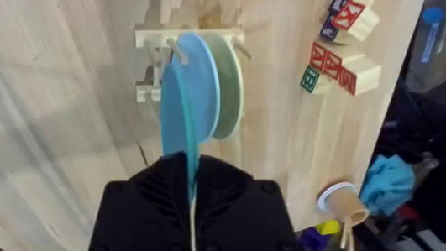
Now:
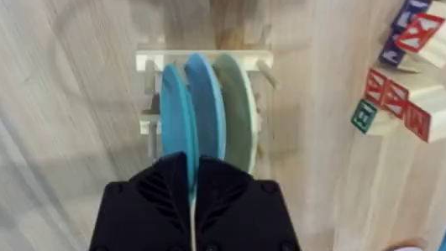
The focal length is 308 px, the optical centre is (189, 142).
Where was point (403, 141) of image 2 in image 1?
[337, 98]
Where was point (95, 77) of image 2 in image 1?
[97, 54]
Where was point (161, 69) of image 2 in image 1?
[157, 46]
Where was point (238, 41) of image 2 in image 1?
[216, 22]
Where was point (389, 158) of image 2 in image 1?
[327, 112]
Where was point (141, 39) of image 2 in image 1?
[138, 20]
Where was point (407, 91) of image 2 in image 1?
[340, 58]
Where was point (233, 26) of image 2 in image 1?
[213, 9]
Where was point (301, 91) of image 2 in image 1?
[263, 61]
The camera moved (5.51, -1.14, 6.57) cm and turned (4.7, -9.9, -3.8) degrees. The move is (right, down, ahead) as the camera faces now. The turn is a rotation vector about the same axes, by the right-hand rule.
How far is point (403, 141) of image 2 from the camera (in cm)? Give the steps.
Match in image 1: (337, 98)
Lens distortion: small
Corrected for the turn = (337, 98) rotated by (-4.7, 9.9, 3.8) degrees = (410, 133)
Parallax in y = 133 - 141 = -8 px, too small to triangulate
Depth ~ 36.9 cm
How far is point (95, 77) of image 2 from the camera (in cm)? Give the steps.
Match in image 1: (97, 54)
Lens distortion: small
Corrected for the turn = (97, 54) rotated by (-4.7, 9.9, 3.8) degrees = (159, 79)
Parallax in x = 159 - 95 = 64 px
Pixels from centre = 159 - 189 = -30 px
Depth = (focal length * move right - pixels from centre * move ahead) / parallax = (308 * 5.51 - (-30) * 6.57) / 64 = (1697.08 - (-197.1)) / 64 = 1894.18 / 64 = 29.6 cm
